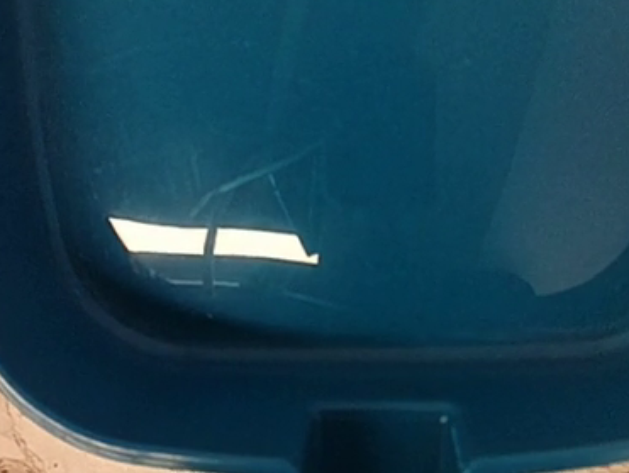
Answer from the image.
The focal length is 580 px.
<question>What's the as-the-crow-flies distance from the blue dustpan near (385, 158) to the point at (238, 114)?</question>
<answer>Around 22 millimetres</answer>
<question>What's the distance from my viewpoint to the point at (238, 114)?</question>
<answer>Around 81 millimetres</answer>
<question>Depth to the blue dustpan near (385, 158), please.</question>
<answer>Around 80 millimetres</answer>
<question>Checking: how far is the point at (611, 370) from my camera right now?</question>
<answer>Around 73 millimetres</answer>
